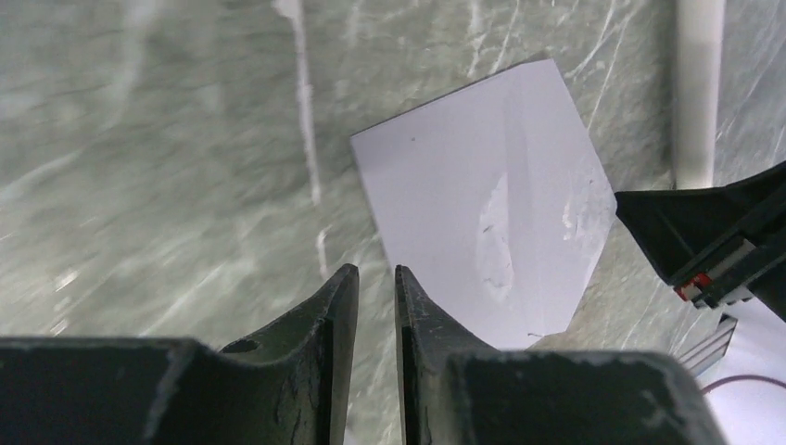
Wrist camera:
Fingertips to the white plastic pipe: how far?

approximately 293 mm

